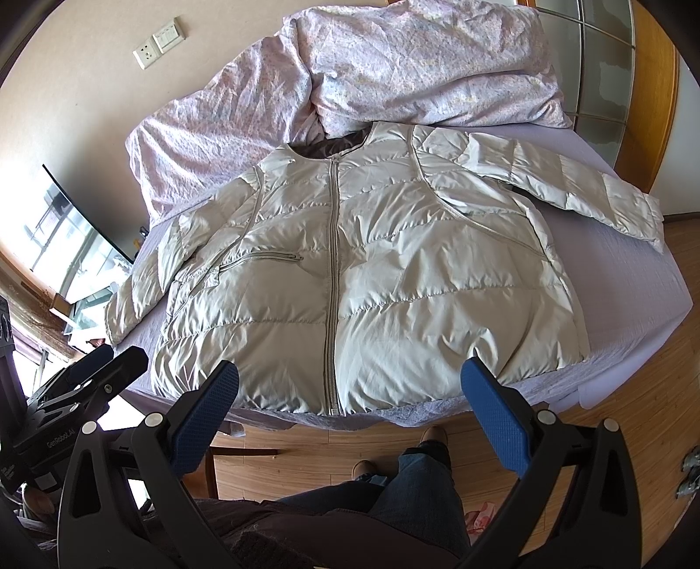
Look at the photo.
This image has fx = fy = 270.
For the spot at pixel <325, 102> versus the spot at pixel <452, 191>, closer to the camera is the spot at pixel <452, 191>.
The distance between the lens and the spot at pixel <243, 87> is 0.43 meters.
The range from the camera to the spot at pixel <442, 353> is 0.21 meters.
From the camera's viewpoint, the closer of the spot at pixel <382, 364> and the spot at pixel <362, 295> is the spot at pixel <382, 364>.
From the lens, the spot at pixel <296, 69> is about 0.43 meters away.
